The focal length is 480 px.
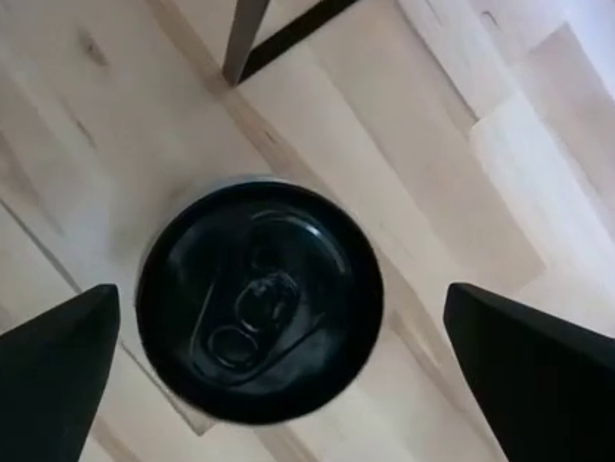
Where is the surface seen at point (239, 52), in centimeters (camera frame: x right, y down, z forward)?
(-2.7, -7.0, 18.6)

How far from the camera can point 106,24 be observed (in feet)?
0.745

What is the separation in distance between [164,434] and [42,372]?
212mm

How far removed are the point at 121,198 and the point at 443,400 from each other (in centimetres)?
21.7

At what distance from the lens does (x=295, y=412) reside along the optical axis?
0.356 ft

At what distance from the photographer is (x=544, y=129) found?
0.289 metres

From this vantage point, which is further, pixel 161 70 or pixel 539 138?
pixel 539 138

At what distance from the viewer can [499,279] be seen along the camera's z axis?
293 millimetres

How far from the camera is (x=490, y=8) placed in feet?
0.897

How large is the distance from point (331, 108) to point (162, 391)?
0.584ft

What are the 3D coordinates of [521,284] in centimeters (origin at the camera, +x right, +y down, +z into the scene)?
(12.3, 3.1, 29.7)

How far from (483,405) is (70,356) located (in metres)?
0.080

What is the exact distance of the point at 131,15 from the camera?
0.753 feet

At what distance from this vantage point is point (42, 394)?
0.069m

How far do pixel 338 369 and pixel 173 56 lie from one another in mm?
190

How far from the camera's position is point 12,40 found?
0.217 metres

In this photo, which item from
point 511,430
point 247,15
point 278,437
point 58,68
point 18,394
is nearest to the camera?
point 18,394

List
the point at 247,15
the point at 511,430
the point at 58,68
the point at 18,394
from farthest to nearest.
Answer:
the point at 58,68 > the point at 247,15 > the point at 511,430 > the point at 18,394

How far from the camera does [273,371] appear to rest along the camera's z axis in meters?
0.106

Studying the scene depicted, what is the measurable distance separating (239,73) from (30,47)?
0.349 ft

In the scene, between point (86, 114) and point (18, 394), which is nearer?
point (18, 394)

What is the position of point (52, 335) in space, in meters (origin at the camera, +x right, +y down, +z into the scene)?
(-0.042, 0.017, 0.074)

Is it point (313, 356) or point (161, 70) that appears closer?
point (313, 356)
